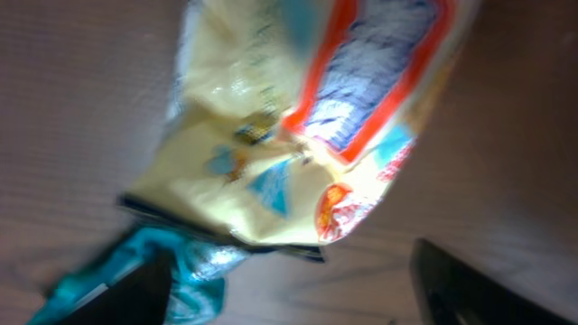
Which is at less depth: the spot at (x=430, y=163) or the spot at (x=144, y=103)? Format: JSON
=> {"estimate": "spot at (x=144, y=103)"}
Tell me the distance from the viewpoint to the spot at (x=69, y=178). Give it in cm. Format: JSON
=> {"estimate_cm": 17.2}
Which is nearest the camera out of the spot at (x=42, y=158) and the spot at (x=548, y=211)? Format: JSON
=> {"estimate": "spot at (x=42, y=158)"}
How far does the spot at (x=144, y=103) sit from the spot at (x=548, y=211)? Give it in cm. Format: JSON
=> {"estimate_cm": 26.6}
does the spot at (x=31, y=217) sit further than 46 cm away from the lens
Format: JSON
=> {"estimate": false}
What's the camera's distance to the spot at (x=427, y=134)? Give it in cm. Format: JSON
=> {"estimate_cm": 16.9}
